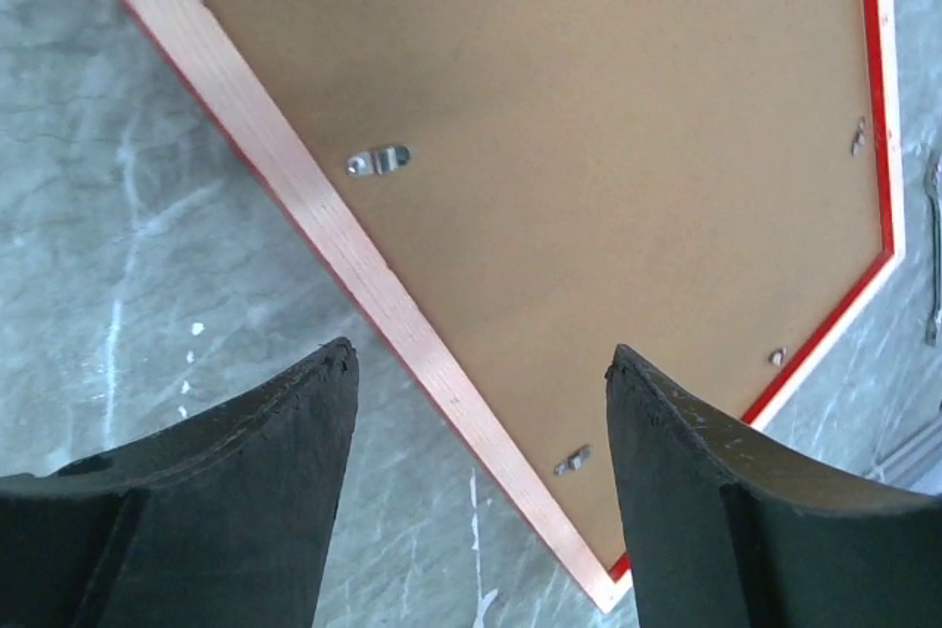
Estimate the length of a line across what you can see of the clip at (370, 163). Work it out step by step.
Real size ≈ 2.2 cm
Edges: (346, 169), (409, 154)
Apparent size = √((409 − 346)² + (169 − 154)²) = 65 px
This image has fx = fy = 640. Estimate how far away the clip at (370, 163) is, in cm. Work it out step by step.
Distance from the camera = focal length × real size / apparent size = 640 × 2.2 / 65 = 21.7 cm
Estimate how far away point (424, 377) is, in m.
0.242
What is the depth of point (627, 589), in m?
0.376
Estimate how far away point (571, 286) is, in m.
0.284
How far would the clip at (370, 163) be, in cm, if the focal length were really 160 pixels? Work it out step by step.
Distance from the camera = focal length × real size / apparent size = 160 × 2.2 / 65 = 5.4 cm
